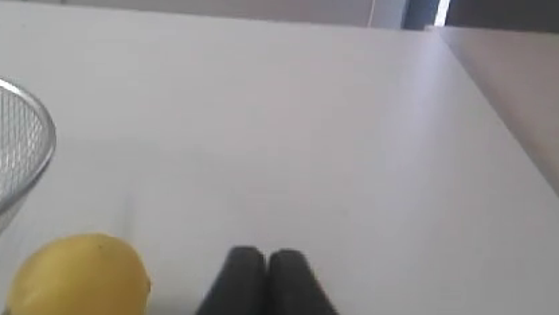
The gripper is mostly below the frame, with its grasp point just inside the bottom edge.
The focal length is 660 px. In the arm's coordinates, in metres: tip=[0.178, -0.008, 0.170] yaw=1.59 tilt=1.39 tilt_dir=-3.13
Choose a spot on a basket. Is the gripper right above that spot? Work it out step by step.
Basket: at (26, 111)
Spot straight below the gripper: below the image
Gap right in the image ≈ -0.135 m
Gap up in the image ≈ 0.259 m
Image right, in the arm's axes = (cos(yaw), sin(yaw)) = (cos(1.59), sin(1.59)) = (-0.019, 1.000)
Image up, in the arm's axes = (-sin(yaw), cos(yaw)) = (-1.000, -0.019)
Move = gap right × image right + gap up × image up = -0.135 × (-0.019, 1.000) + 0.259 × (-1.000, -0.019) = (-0.256, -0.140) m
New position = tip + move = (0.178, -0.008) + (-0.256, -0.140) = (-0.078, -0.148) m
Length of the move = √((-0.256)² + (-0.140)²) = 0.292 m
Lined up (within 0.02 m)? 0.292 ≥ 0.02, so no
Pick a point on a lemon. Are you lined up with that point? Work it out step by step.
Lemon: at (77, 294)
Spot straight below the gripper: below the image
Gap right in the image ≈ -0.075 m
Gap up in the image ≈ 0.125 m
Image right, in the arm's axes = (cos(yaw), sin(yaw)) = (cos(1.59), sin(1.59)) = (-0.019, 1.000)
Image up, in the arm's axes = (-sin(yaw), cos(yaw)) = (-1.000, -0.019)
Move = gap right × image right + gap up × image up = -0.075 × (-0.019, 1.000) + 0.125 × (-1.000, -0.019) = (-0.124, -0.077) m
New position = tip + move = (0.178, -0.008) + (-0.124, -0.077) = (0.054, -0.085) m
Length of the move = √((-0.124)² + (-0.077)²) = 0.146 m
Lined up (within 0.02 m)? 0.146 ≥ 0.02, so no
